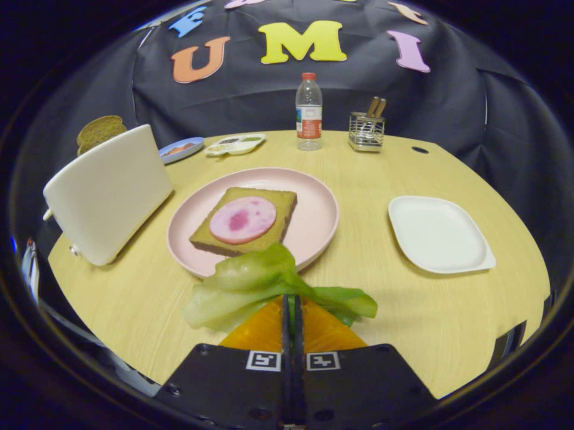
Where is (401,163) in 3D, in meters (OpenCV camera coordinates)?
(0.257, -0.136, 0.366)

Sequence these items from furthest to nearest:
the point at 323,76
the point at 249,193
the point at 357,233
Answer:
the point at 323,76, the point at 249,193, the point at 357,233

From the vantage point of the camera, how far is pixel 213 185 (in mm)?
277

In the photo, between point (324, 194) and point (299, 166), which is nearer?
point (324, 194)

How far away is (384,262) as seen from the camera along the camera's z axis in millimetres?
174

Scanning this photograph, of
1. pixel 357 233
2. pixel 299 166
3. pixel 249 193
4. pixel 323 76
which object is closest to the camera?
pixel 357 233

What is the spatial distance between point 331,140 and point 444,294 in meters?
0.52

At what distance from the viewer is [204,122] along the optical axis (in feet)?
2.40

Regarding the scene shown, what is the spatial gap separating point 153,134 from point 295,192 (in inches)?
38.91

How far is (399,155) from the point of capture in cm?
41.0

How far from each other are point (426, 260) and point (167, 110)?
1.12 m

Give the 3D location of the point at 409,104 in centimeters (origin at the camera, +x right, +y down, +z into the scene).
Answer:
(51.4, -56.1, 56.3)

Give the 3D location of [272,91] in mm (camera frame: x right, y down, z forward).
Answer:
(-72, -587, 637)

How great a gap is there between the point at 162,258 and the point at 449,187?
1.674 feet

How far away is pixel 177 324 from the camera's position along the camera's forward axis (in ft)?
0.43

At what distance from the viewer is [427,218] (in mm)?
213

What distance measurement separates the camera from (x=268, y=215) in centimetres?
21.7

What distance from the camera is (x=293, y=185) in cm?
28.1

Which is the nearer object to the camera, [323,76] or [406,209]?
[406,209]

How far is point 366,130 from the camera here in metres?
0.39

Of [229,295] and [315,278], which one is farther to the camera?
[315,278]

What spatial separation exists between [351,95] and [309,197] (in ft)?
2.22

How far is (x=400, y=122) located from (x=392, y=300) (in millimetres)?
851
